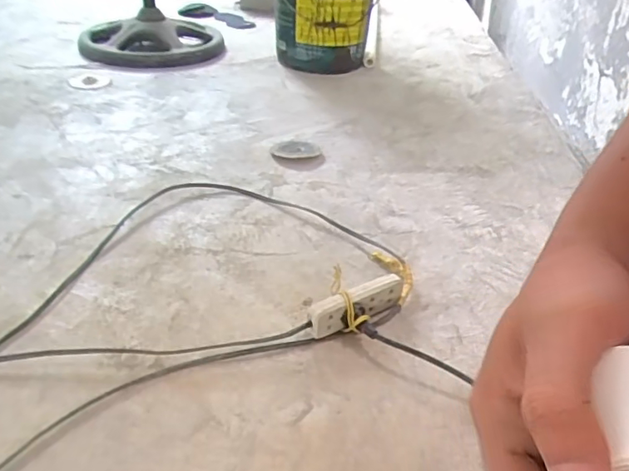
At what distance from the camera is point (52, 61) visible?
4.648ft

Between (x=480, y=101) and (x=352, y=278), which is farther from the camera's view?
(x=480, y=101)

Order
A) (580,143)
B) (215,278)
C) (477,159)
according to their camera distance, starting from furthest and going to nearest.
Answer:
(580,143), (477,159), (215,278)

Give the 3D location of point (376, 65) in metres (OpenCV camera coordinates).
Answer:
(0.181, -0.496, 1.567)

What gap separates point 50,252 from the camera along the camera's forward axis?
765 millimetres

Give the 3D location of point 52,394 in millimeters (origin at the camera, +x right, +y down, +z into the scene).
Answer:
(-279, 170, 574)

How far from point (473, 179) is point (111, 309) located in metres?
0.711

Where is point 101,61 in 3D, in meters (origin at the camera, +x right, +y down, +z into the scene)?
(-0.569, -0.466, 1.438)

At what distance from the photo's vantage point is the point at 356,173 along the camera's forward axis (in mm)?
1033

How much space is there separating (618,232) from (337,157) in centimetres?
86.1

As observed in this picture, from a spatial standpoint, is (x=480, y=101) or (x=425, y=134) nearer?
(x=425, y=134)

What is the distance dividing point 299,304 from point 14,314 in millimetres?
353

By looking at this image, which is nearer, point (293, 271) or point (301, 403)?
point (301, 403)

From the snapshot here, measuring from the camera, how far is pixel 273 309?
707mm

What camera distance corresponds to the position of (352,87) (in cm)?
141.9

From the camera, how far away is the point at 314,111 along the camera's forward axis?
1291mm

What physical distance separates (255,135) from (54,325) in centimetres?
61.2

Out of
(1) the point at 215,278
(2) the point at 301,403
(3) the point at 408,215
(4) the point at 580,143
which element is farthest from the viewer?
(4) the point at 580,143

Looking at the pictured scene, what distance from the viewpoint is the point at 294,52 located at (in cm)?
145.5

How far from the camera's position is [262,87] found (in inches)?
53.34

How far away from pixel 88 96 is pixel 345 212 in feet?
2.367

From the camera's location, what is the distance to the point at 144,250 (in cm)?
78.5

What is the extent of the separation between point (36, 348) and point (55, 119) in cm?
67.6
